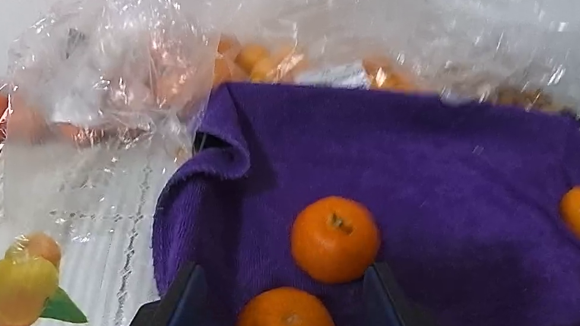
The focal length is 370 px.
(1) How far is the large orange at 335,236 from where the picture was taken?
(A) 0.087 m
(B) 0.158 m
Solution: (B) 0.158 m
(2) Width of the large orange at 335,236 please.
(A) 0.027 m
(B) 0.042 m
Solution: (B) 0.042 m
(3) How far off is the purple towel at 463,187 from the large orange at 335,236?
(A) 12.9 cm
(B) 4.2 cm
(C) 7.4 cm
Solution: (A) 12.9 cm
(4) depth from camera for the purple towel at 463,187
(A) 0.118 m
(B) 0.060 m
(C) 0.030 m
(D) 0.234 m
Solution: (D) 0.234 m
